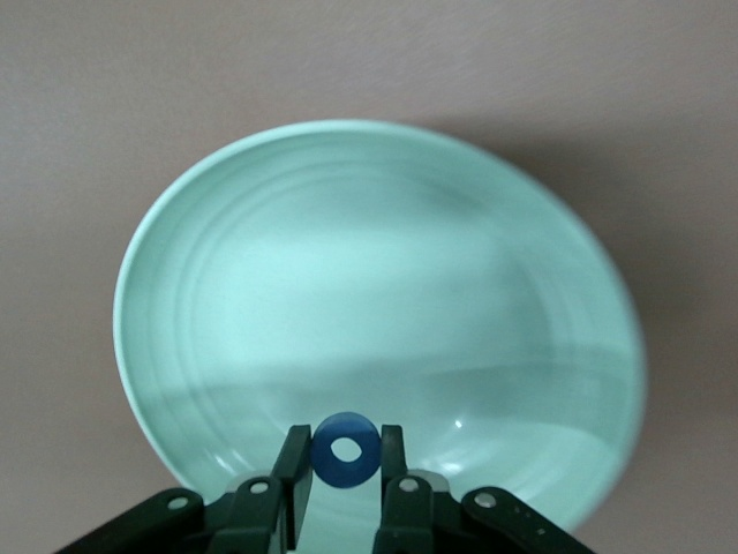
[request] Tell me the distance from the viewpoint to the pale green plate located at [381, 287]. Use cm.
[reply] 17.3
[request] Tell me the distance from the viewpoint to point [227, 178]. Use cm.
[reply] 15.3
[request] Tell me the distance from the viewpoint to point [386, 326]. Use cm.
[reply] 17.8
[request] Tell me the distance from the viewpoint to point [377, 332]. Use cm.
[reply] 18.0
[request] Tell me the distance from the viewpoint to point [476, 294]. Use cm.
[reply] 16.7
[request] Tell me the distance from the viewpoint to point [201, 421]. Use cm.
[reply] 20.0
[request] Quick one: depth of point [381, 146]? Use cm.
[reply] 13.9
